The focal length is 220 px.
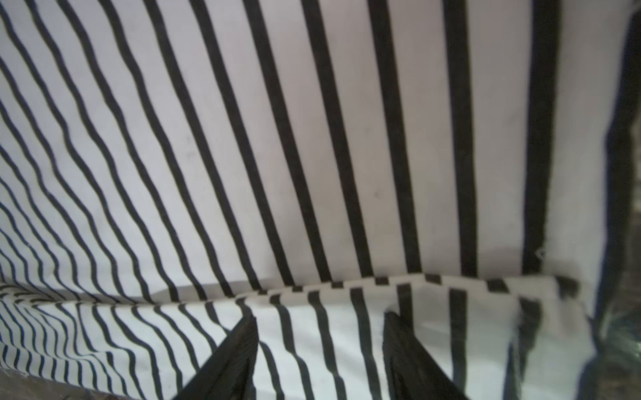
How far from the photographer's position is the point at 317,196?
0.088 meters

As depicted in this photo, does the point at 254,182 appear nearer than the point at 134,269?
Yes

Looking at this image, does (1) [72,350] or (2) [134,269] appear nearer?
(2) [134,269]

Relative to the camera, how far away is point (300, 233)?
0.312ft

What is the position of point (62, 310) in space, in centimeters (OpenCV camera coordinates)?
(-19.2, 7.8, 16.7)

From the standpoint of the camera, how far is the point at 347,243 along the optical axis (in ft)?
0.300

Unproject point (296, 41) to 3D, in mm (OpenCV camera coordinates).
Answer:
(-7, -47, 71)

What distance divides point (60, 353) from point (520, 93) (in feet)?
1.159

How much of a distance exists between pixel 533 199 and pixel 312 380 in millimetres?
128

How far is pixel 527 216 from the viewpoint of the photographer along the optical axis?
7.2cm

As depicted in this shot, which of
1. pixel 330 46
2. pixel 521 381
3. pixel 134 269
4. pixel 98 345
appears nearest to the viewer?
pixel 330 46

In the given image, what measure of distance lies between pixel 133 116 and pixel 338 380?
15.4cm

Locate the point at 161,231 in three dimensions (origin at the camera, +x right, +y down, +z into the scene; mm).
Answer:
(-82, 16, 116)

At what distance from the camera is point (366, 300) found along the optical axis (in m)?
0.095

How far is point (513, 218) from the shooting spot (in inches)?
2.88

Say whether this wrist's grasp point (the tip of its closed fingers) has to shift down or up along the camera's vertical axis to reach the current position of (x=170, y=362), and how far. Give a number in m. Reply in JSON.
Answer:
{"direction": "down", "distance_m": 0.058}

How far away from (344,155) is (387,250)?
1.53 inches

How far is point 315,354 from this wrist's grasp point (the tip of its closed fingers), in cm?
3.2

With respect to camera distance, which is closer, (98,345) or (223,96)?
(223,96)

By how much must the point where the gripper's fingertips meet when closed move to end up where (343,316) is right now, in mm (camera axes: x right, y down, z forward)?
(10, -1, 6)

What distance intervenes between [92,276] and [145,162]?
4.01 inches

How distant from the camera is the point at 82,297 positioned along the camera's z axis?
15.8cm

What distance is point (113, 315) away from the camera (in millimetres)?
153

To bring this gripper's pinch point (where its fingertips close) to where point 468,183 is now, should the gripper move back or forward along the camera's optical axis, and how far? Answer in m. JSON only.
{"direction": "back", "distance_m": 0.022}

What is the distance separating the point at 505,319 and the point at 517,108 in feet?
0.231

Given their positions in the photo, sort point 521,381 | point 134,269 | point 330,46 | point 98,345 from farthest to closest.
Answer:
1. point 98,345
2. point 134,269
3. point 521,381
4. point 330,46

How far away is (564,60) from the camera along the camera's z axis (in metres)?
0.058
